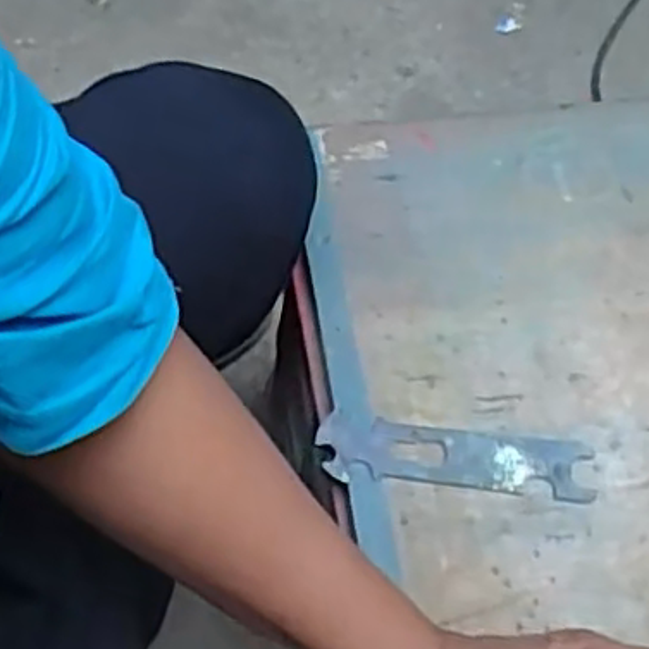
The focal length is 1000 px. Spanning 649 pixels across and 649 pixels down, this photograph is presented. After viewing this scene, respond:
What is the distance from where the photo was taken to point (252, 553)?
37.8 cm

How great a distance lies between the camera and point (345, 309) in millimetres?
543

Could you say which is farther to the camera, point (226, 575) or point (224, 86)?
point (224, 86)

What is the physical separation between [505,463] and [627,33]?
2.383 feet

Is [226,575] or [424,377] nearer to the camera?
[226,575]

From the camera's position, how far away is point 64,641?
0.46 metres

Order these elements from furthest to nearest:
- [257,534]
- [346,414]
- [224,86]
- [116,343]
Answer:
[346,414], [224,86], [257,534], [116,343]

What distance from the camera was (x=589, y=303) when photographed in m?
0.56

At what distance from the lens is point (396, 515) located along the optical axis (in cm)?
49.3

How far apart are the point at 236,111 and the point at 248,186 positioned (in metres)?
0.04

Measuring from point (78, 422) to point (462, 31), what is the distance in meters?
0.87

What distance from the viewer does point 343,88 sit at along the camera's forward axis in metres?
1.01

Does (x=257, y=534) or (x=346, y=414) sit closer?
(x=257, y=534)

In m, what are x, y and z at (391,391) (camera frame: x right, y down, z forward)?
(0.034, 0.034, 0.521)

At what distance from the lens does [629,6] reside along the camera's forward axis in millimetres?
1095

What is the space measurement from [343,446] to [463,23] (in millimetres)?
699

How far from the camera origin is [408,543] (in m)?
0.49

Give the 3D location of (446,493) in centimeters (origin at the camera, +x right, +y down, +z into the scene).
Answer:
(6.0, 8.2, 50.3)

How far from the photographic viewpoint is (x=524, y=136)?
0.60 metres

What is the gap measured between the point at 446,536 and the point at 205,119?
0.763ft

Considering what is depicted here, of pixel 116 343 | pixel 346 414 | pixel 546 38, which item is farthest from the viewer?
pixel 546 38

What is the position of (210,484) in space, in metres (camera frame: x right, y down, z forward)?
(-0.041, 0.057, 0.369)

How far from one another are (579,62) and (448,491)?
2.193 feet
